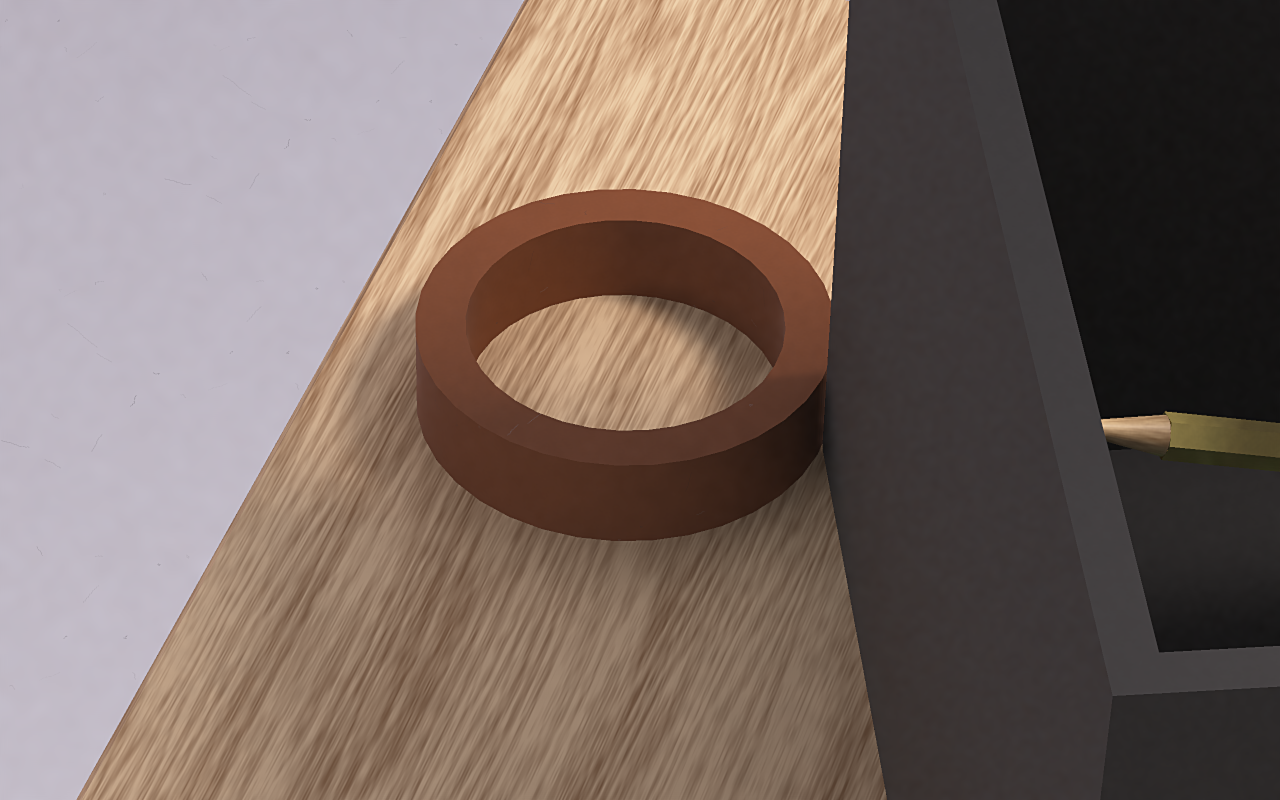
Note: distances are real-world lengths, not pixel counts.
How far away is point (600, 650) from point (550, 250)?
121 mm

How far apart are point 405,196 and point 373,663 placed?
1407mm

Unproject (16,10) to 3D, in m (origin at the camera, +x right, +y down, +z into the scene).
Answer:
(-0.335, -0.209, 2.604)

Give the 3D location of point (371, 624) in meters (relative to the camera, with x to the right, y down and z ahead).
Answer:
(-0.061, 0.051, 1.108)

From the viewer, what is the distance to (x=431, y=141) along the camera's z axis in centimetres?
252.8

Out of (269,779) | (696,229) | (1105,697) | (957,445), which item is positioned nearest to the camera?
(1105,697)

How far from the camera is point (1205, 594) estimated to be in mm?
1116

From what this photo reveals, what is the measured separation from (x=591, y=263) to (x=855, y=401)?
11.9 cm

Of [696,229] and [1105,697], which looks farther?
[696,229]

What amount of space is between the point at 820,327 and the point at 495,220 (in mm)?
87

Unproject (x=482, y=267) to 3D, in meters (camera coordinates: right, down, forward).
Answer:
(-0.038, -0.032, 1.165)

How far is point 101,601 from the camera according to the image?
226.9cm

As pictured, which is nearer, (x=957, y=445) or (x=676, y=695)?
(x=957, y=445)

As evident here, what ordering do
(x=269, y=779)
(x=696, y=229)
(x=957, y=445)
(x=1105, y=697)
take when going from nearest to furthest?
(x=1105, y=697), (x=957, y=445), (x=269, y=779), (x=696, y=229)

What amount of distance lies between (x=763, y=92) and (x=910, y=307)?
26.9cm

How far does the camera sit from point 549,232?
1175 millimetres

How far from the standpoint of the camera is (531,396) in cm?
116.7

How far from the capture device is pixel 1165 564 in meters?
1.12

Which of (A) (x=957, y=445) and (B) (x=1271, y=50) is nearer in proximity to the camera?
(A) (x=957, y=445)

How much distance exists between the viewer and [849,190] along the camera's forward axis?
108.2cm

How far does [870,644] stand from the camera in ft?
3.56

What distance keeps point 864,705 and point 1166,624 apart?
0.07 m

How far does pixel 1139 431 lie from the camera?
1.05 metres
